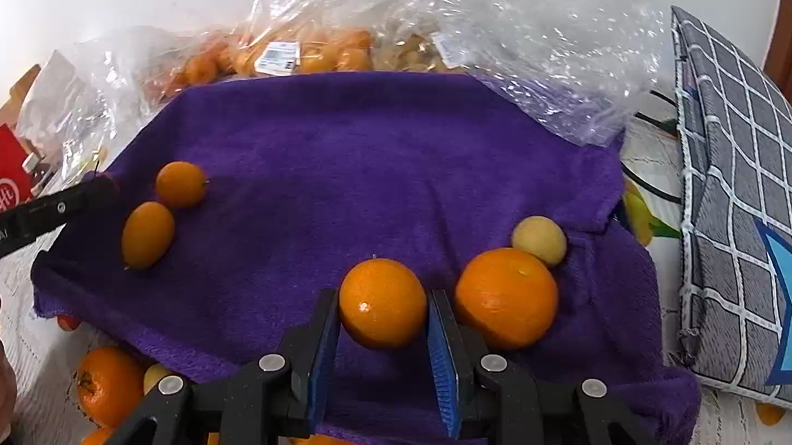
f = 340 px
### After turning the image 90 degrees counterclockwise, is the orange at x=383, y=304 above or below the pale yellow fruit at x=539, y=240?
below

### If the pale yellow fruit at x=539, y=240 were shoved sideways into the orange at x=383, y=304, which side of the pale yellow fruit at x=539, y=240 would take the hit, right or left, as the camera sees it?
left

